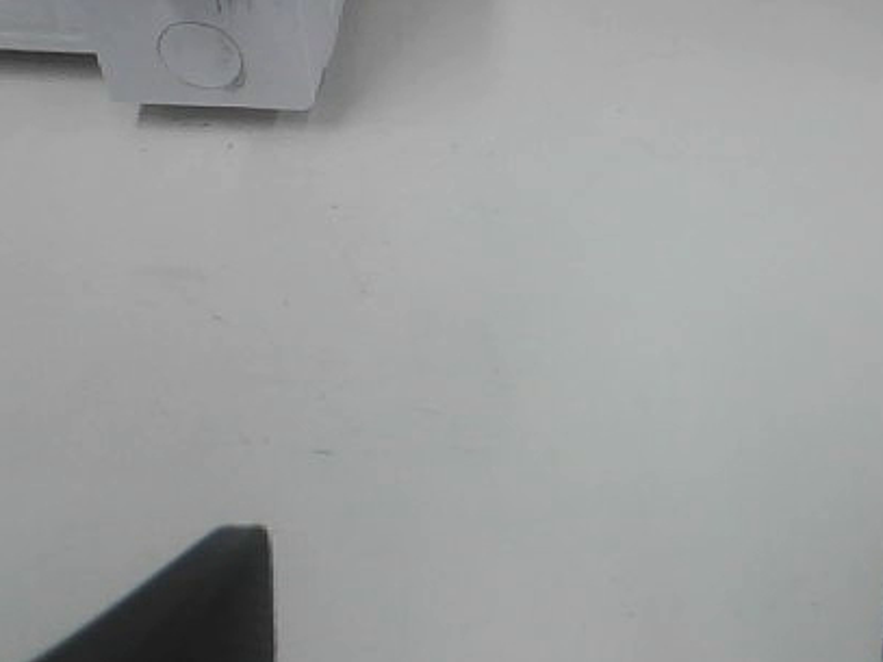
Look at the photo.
| the round door button at (202, 57) aperture needed | 3.6 cm |
| the round door button at (202, 57) depth | 48.2 cm |
